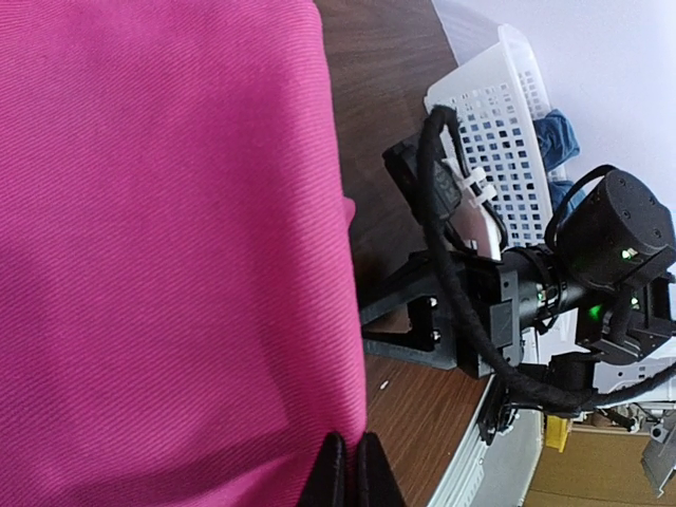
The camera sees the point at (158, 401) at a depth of 0.098 metres.
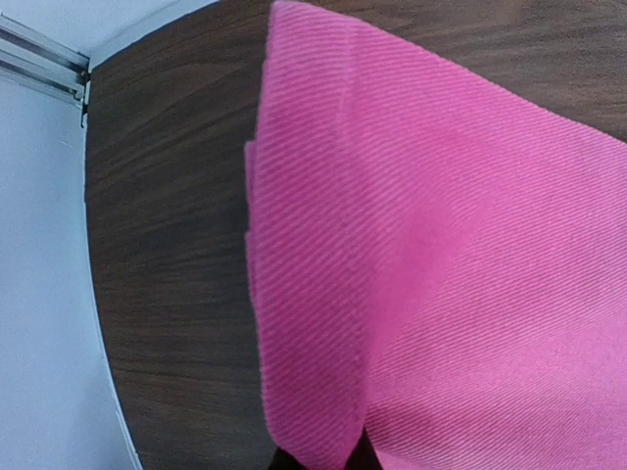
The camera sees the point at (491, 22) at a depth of 0.119 metres.
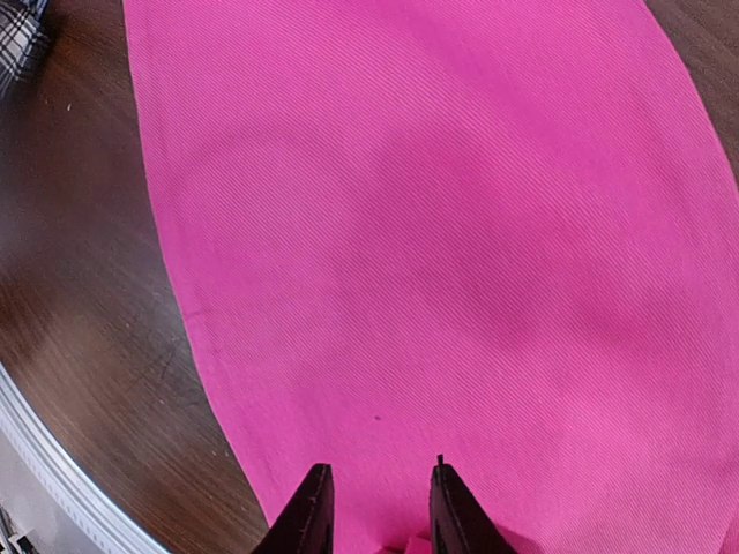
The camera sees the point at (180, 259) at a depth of 0.170 metres.
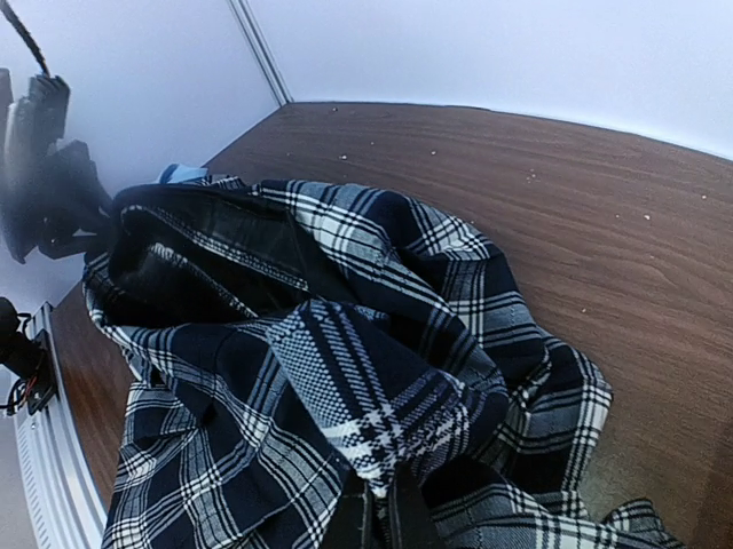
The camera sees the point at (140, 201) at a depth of 0.249 metres.
